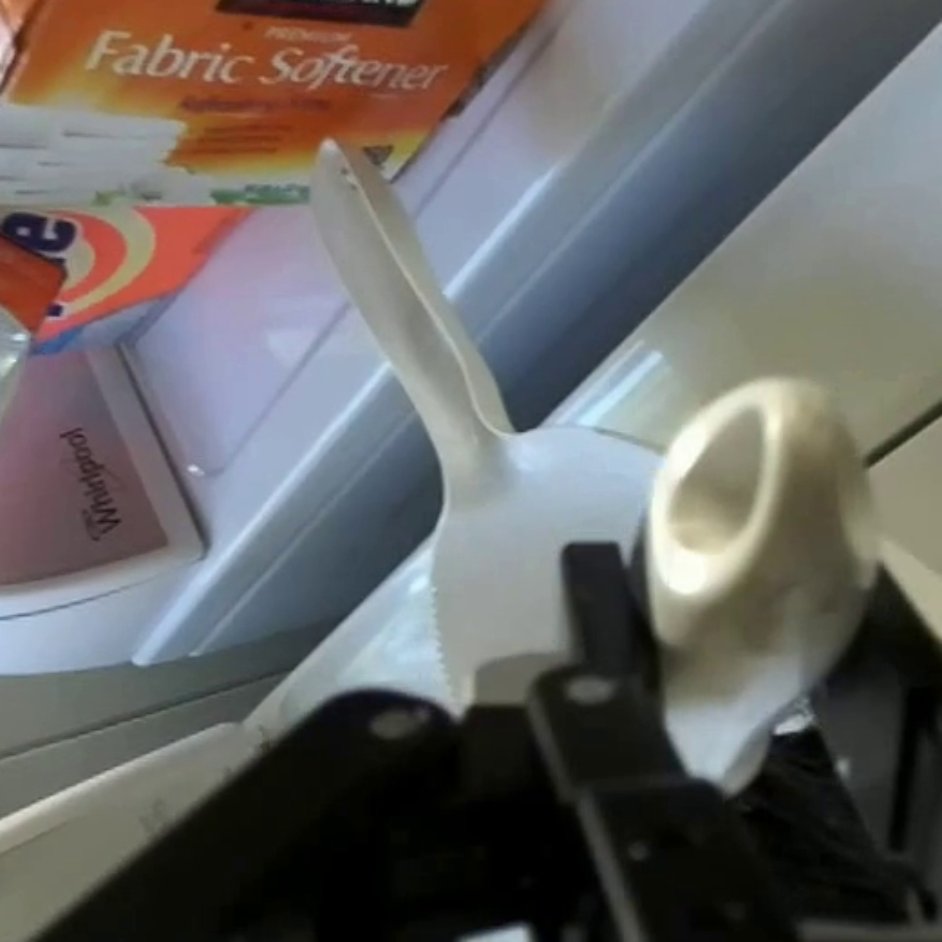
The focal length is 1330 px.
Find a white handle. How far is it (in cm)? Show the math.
Position in the image: (758, 543)
Edges: (649, 598), (878, 566)
Span in the image = √((878 − 649)² + (598 − 566)²) = 231 px
True span ≈ 2.6 cm
Depth = focal length × true span / span in the image = 1330 × 2.6 / 231 = 15.0 cm
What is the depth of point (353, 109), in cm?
48.3
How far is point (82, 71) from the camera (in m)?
0.396
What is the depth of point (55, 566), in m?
0.688
